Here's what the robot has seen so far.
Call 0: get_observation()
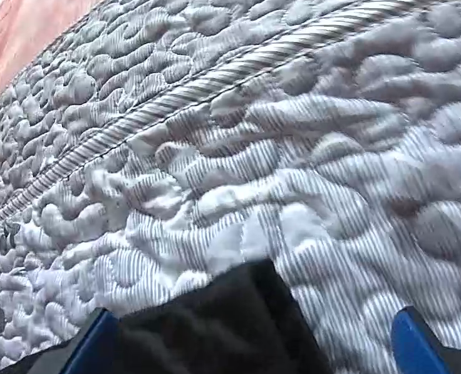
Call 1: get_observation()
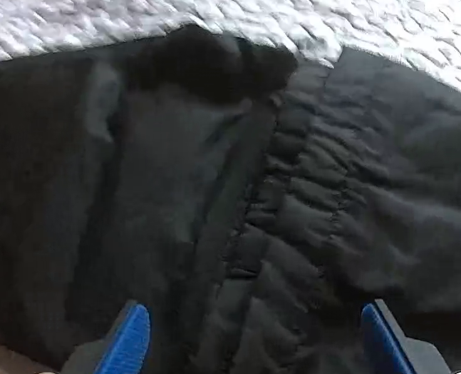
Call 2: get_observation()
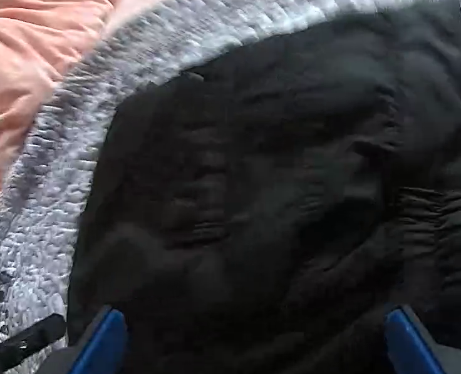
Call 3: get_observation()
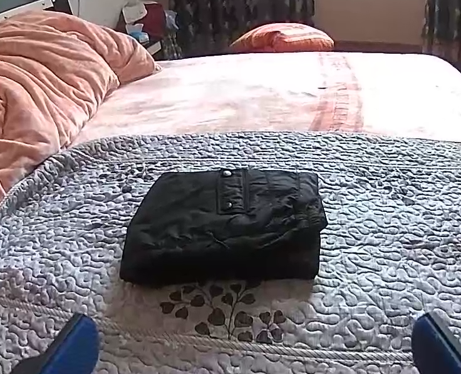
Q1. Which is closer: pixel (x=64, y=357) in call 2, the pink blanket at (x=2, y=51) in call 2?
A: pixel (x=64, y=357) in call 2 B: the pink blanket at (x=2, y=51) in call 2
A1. A

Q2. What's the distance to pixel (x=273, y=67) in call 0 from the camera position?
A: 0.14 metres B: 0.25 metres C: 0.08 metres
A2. A

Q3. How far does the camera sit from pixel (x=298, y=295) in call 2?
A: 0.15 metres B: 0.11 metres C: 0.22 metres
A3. A

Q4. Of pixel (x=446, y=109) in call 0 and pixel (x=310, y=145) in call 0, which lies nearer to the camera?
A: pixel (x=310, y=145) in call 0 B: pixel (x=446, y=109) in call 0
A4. B

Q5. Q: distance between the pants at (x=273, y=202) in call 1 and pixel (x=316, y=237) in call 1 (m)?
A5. 0.03 metres

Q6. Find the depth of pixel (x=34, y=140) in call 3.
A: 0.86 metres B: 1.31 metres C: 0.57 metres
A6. A

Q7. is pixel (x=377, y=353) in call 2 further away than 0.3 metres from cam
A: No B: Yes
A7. A

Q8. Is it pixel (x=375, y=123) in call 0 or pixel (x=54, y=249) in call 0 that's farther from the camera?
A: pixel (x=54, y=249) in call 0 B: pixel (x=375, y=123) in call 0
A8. A

